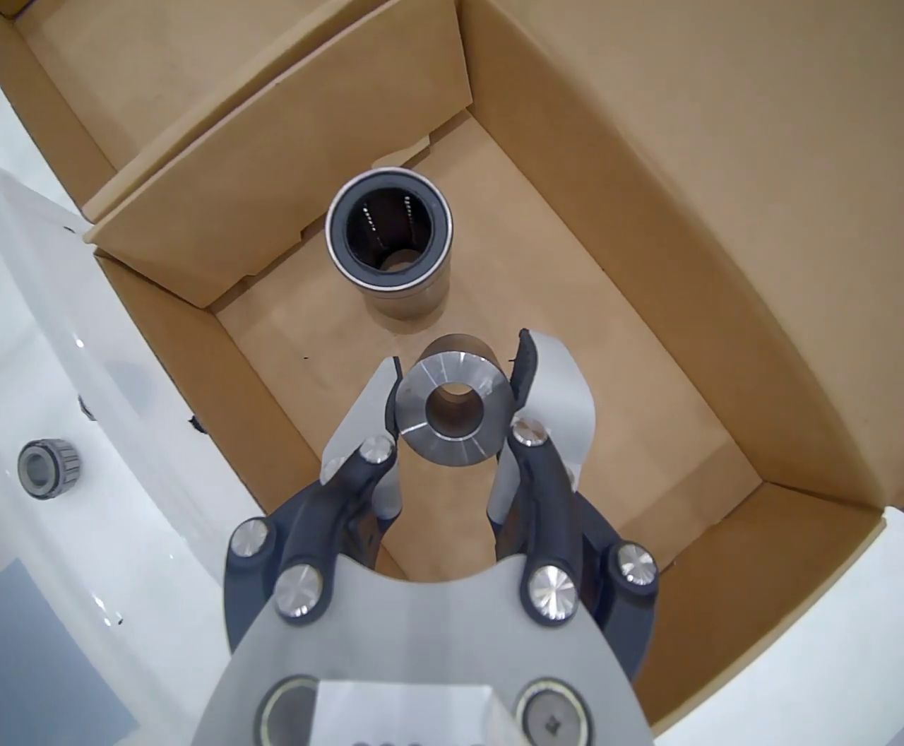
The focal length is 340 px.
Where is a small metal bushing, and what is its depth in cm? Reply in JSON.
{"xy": [387, 221], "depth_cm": 15.6}
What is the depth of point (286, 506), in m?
0.08
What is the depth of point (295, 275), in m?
0.20
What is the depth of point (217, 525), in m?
0.20
